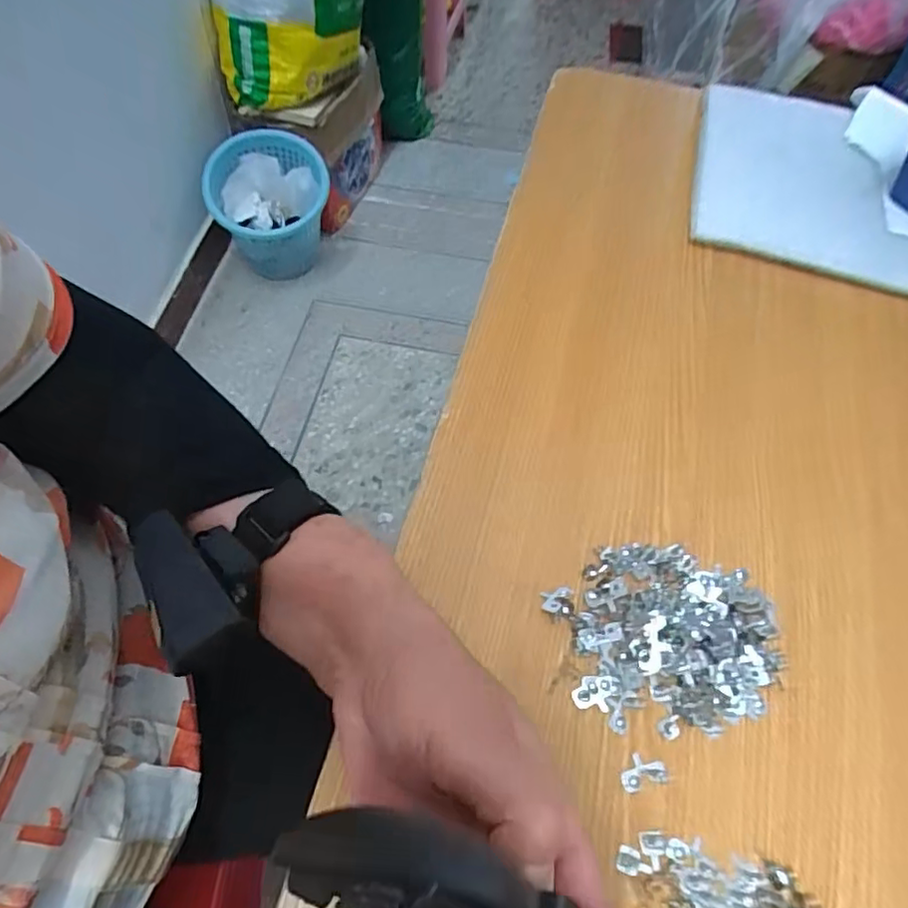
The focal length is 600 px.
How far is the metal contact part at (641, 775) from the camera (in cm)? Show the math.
Endpoints: (620, 774), (668, 774)
True span ≈ 2.2 cm
Apparent span = 668 - 620 = 48 px
Depth = focal length · true span / apparent span = 600 · 2.2 / 48 = 27.5 cm
